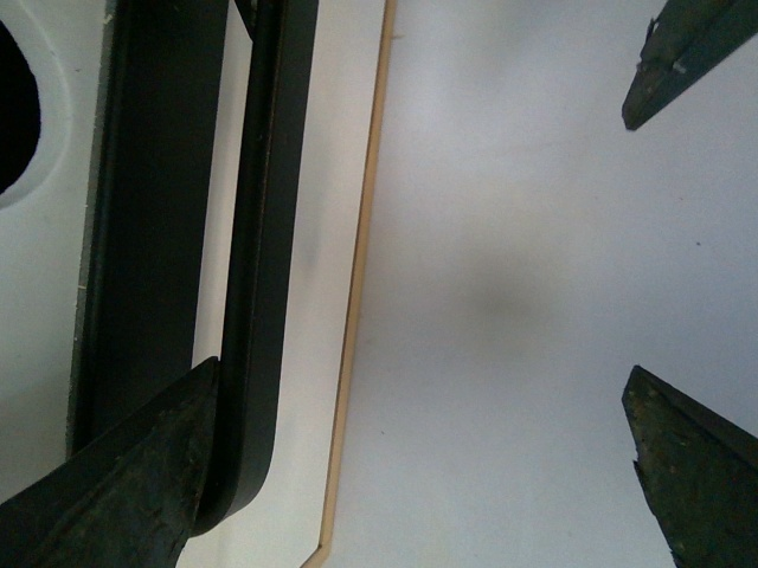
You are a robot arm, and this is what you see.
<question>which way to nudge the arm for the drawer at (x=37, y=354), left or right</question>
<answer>Left.</answer>
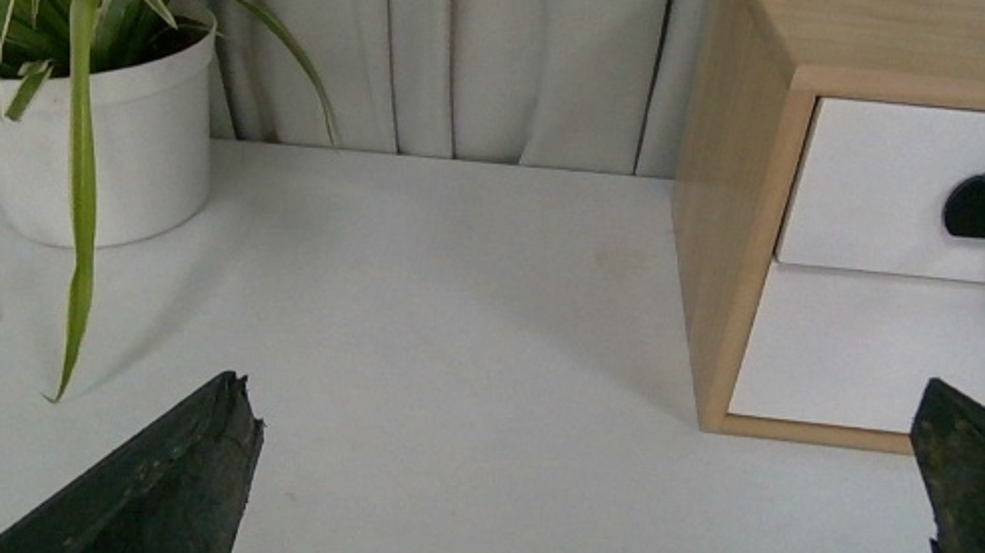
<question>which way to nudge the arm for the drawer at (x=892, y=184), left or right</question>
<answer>Right.</answer>
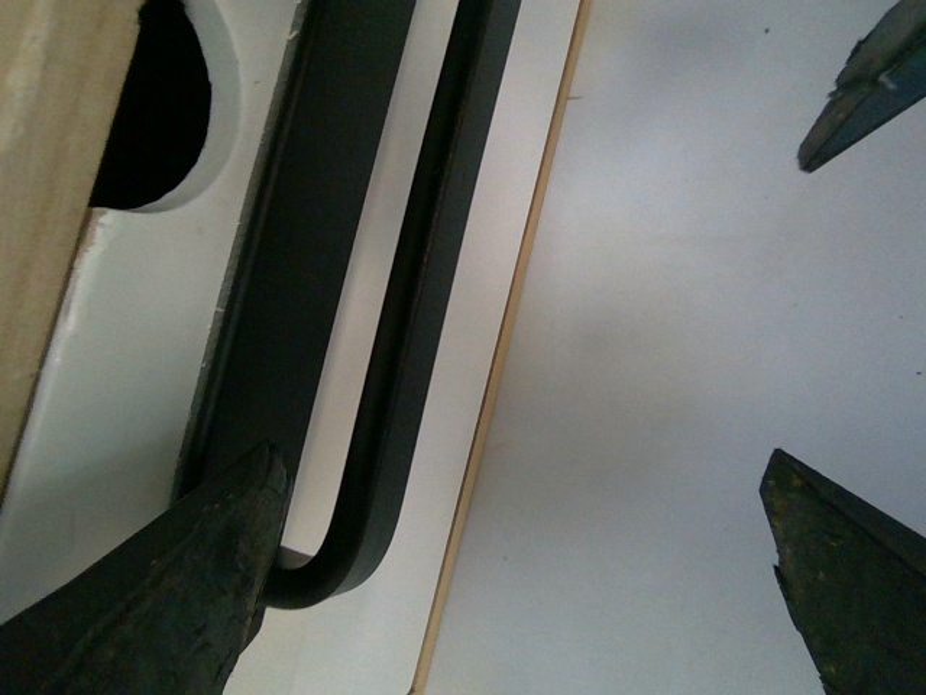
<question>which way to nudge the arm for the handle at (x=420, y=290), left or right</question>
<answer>Left.</answer>
